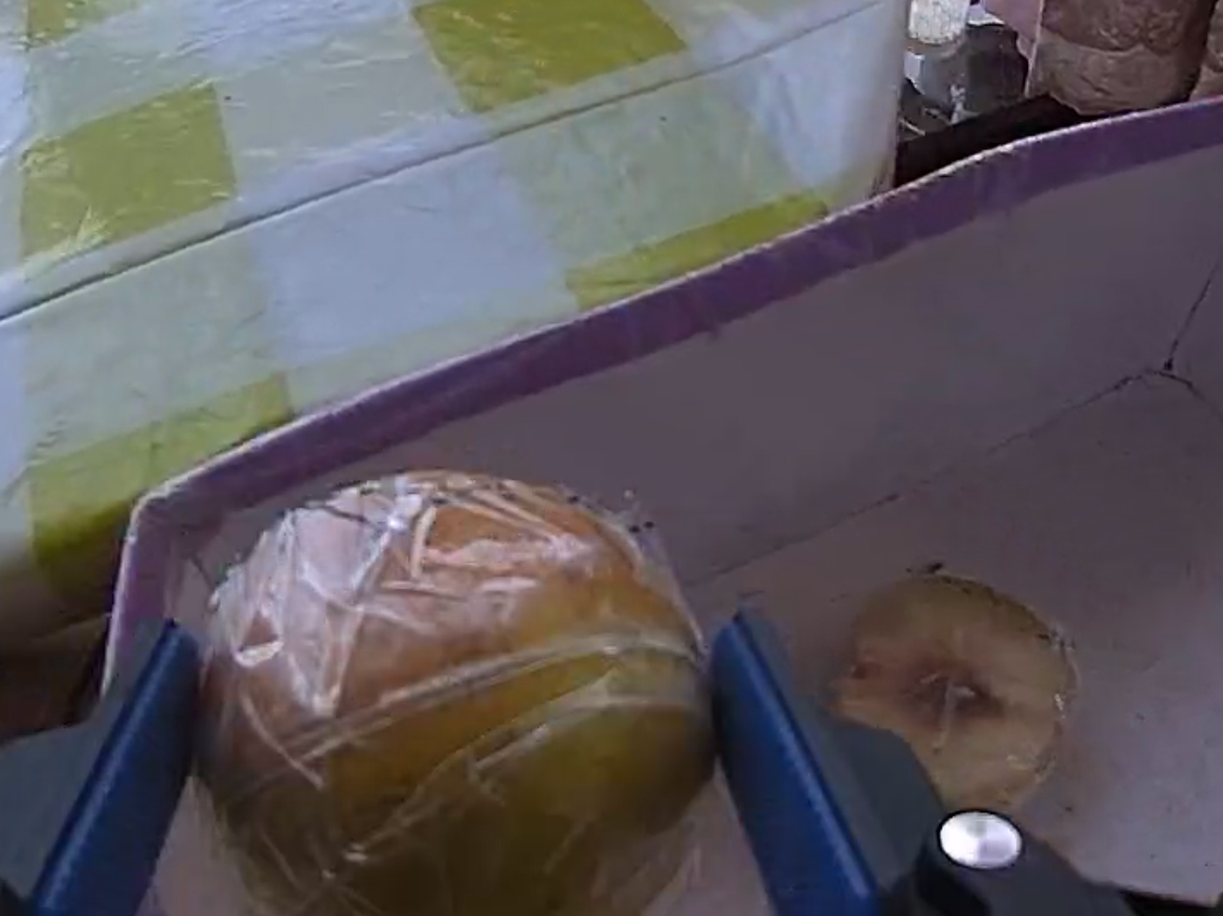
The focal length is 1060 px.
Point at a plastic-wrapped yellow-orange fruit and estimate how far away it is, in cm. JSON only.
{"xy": [459, 729], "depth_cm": 9.5}
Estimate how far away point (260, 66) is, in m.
0.270
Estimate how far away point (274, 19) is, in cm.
28.4
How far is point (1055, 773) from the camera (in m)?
0.224
